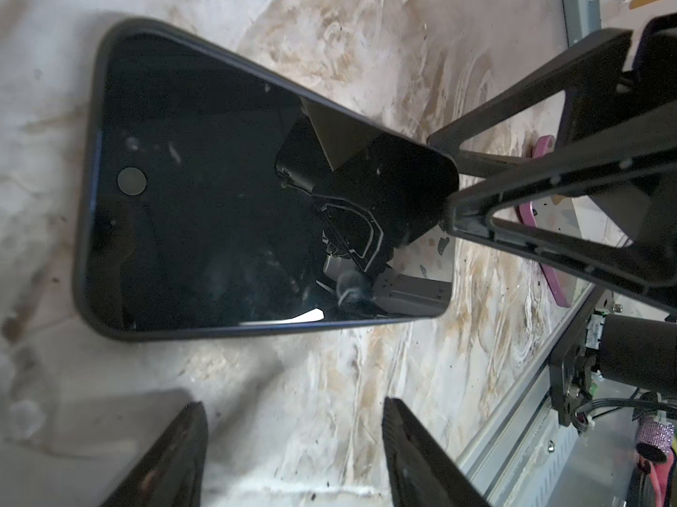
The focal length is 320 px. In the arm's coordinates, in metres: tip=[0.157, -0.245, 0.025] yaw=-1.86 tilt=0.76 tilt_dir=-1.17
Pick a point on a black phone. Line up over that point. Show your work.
Black phone: pixel (254, 198)
Going straight down, the gripper lands at: (257, 398)
Gap right in the image ≈ -0.006 m
Gap up in the image ≈ 0.064 m
Image right, in the arm's axes = (cos(yaw), sin(yaw)) = (cos(-1.86), sin(-1.86)) = (-0.285, -0.958)
Image up, in the arm's axes = (-sin(yaw), cos(yaw)) = (0.958, -0.285)
Move = gap right × image right + gap up × image up = -0.006 × (-0.285, -0.958) + 0.064 × (0.958, -0.285) = (0.063, -0.012) m
New position = tip + move = (0.157, -0.245) + (0.063, -0.012) = (0.220, -0.257) m
Length of the move = √(0.063² + (-0.012)²) = 0.064 m
Lined up before moving (within 0.02 m)? 0.064 ≥ 0.02, so no
